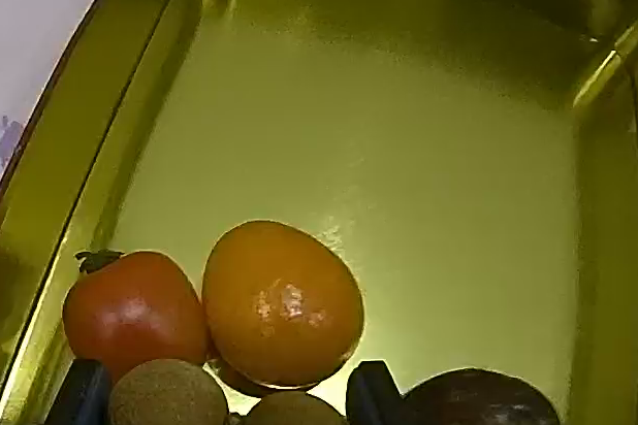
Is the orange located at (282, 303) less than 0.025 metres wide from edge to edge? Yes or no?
No.
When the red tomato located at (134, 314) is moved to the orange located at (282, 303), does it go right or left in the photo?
Right.
